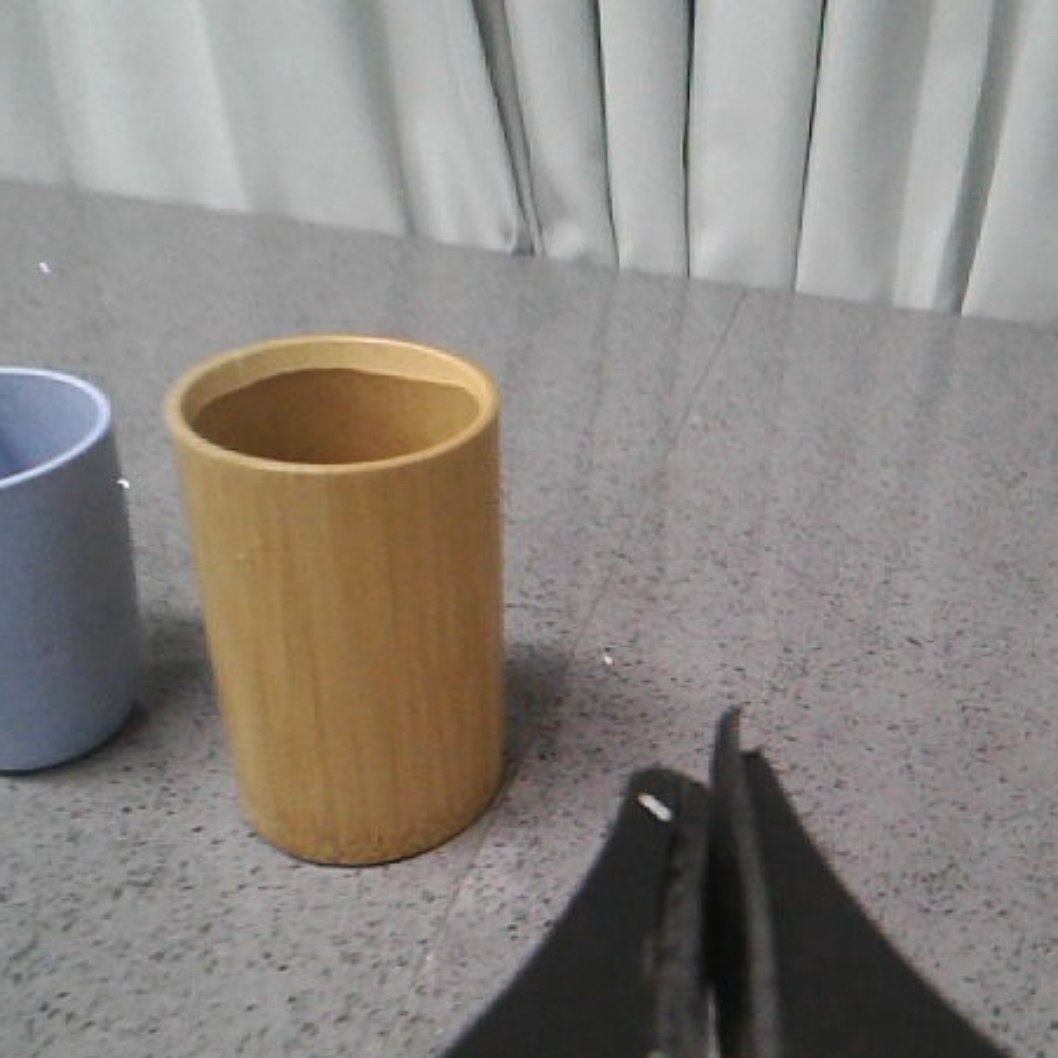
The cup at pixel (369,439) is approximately 7.6 cm in width.
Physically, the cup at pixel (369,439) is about 14.9 cm in length.
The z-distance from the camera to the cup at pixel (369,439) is 34.3 cm.
